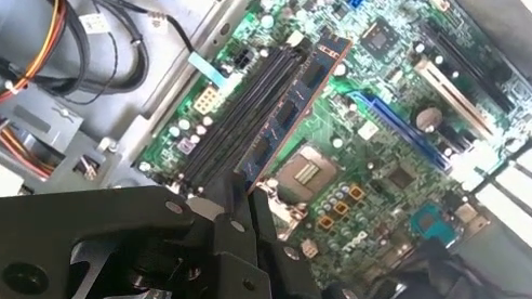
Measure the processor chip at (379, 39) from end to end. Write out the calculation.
Physical span ~ 2.3 cm
Opposite edges: (369, 28), (390, 50)
Apparent span = sqrt((390 - 369)**2 + (50 - 28)**2) = 30 px
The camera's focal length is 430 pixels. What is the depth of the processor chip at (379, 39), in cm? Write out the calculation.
Depth = focal length * physical span / apparent span = 430 * 2.3 / 30 = 33.0 cm
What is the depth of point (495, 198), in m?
0.351
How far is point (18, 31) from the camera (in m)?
0.322
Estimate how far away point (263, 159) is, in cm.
15.4
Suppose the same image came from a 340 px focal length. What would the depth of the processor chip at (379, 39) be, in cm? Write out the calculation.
Depth = focal length * physical span / apparent span = 340 * 2.3 / 30 = 26.1 cm
